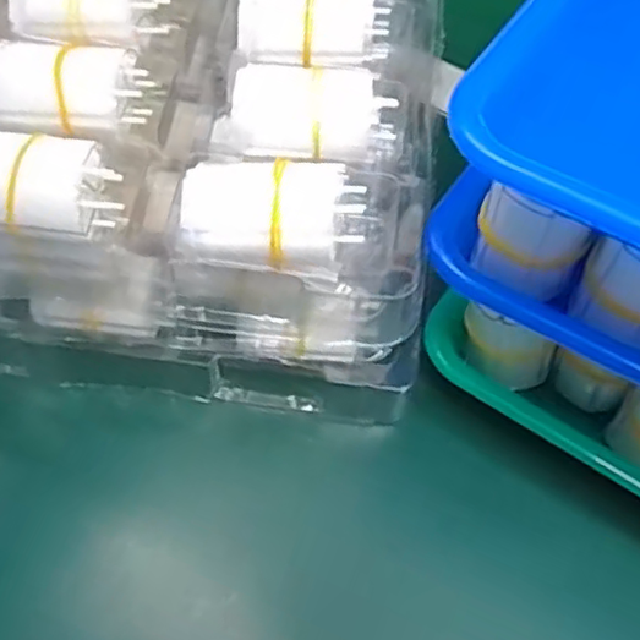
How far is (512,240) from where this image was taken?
0.286 meters

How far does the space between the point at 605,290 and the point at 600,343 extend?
0.102ft

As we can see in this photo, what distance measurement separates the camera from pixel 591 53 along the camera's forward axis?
0.954 feet

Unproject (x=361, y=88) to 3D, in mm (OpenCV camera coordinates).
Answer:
(16, -92, 307)

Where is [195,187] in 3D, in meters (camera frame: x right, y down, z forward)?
(-0.046, -0.048, 0.279)

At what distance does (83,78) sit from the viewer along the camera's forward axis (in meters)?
0.311

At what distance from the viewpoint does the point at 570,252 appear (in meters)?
0.289

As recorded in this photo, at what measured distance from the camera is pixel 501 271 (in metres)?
0.311

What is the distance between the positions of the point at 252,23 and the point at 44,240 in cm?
13.0

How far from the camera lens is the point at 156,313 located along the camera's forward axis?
13.63 inches

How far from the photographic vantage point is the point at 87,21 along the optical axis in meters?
0.334

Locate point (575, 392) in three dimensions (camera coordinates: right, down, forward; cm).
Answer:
(11.5, 3.2, 35.4)

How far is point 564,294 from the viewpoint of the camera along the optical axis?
30.9 centimetres

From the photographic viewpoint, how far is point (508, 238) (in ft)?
0.936
